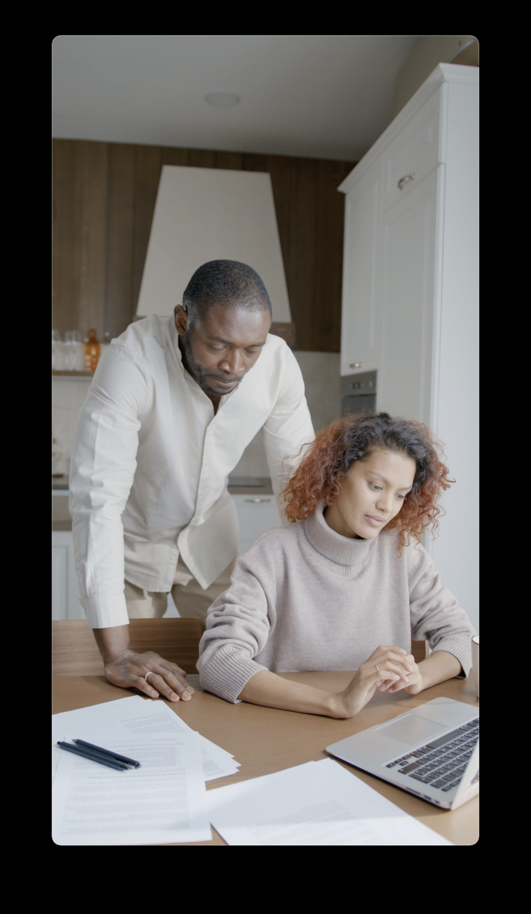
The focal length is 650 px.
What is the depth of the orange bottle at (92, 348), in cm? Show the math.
Opposite edges: (93, 328), (91, 372)
Real size ~ 16.9 cm
Size in pixels = sqrt((93 - 91)**2 + (372 - 328)**2) = 44 px
Depth = focal length * real size / size in pixels = 650 * 16.9 / 44 = 249.7 cm
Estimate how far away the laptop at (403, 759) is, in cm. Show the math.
Opposite edges: (325, 751), (478, 751)
Real size ~ 16.1 cm
Size in pixels = 478 - 325 = 153 px
Depth = focal length * real size / size in pixels = 650 * 16.1 / 153 = 68.4 cm
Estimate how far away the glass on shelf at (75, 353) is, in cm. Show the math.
Opposite edges: (74, 330), (73, 371)
Real size ~ 15.7 cm
Size in pixels = sqrt((74 - 73)**2 + (371 - 330)**2) = 41 px
Depth = focal length * real size / size in pixels = 650 * 15.7 / 41 = 248.9 cm
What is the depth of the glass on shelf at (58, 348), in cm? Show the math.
Opposite edges: (57, 331), (57, 371)
Real size ~ 15.2 cm
Size in pixels = 371 - 331 = 40 px
Depth = focal length * real size / size in pixels = 650 * 15.2 / 40 = 247.0 cm
